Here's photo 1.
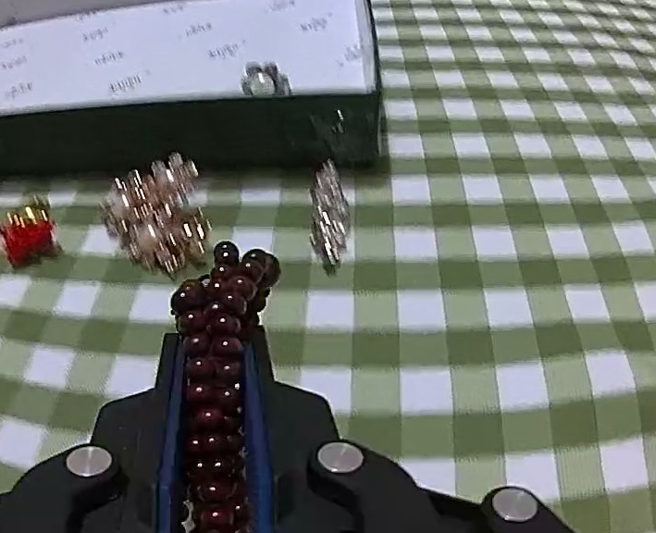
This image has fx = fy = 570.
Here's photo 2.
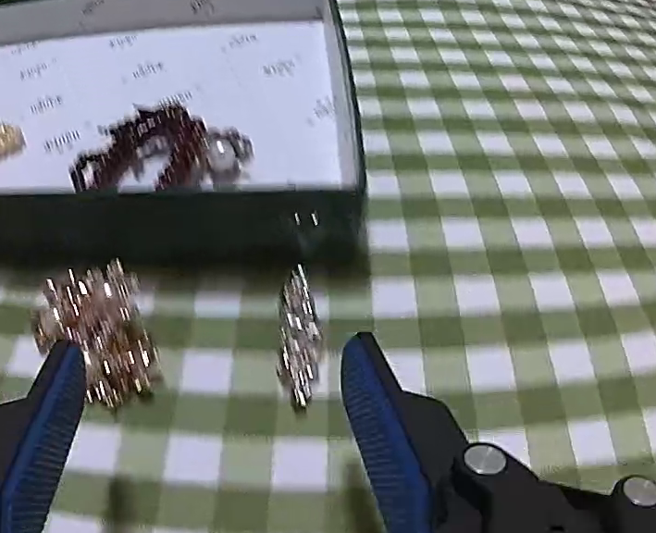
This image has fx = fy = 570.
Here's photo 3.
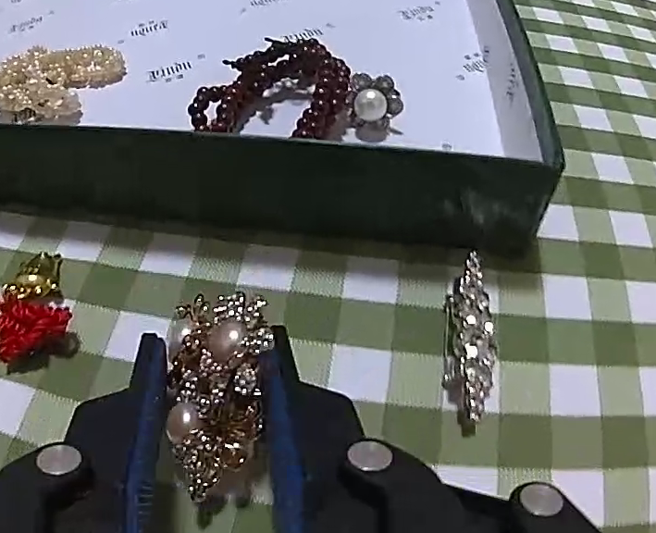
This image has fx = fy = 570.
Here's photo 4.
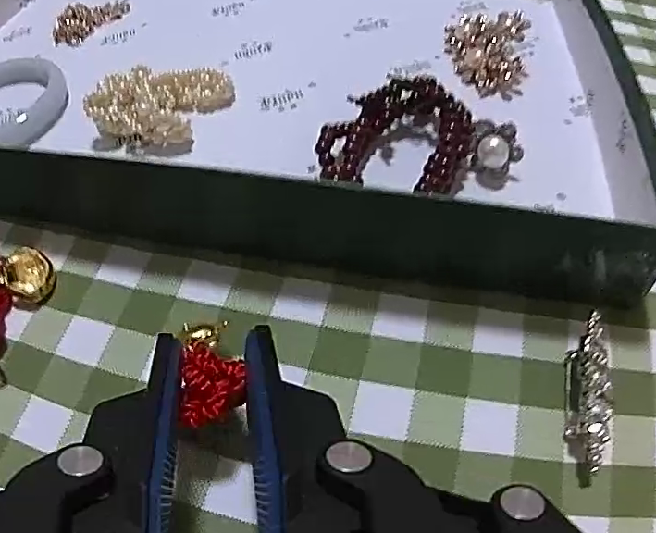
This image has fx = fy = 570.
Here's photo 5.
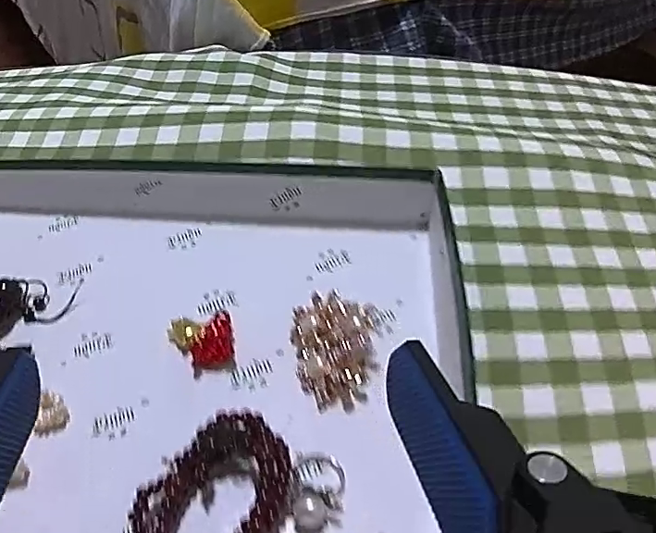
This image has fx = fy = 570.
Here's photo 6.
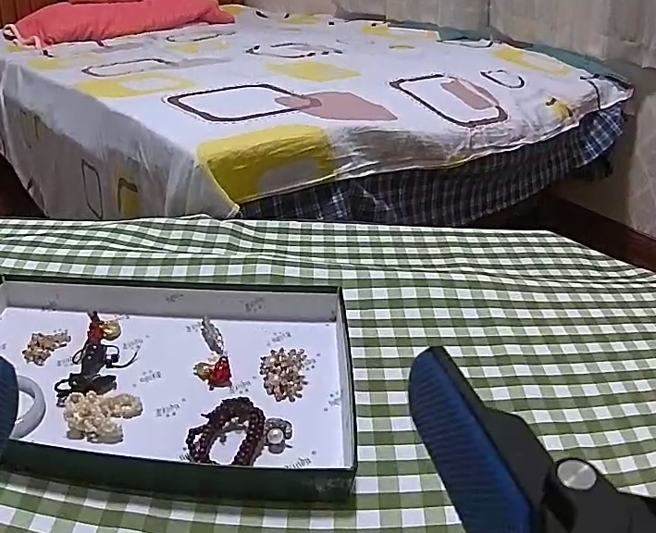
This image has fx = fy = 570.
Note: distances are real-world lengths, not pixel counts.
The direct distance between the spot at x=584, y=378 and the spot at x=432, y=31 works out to 70.9 in.
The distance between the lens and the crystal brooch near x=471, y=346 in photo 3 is 5.4 in.
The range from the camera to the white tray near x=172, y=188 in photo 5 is 11.3 in.
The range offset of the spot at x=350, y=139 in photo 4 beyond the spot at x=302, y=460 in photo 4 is 4.2 in.
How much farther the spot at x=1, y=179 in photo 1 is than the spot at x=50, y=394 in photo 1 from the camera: 3.0 in.
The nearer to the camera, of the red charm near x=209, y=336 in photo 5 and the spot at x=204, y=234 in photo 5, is the red charm near x=209, y=336 in photo 5.
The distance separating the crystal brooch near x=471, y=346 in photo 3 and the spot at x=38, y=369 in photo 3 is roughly 4.4 in.
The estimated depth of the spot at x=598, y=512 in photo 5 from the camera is 2.8 in.
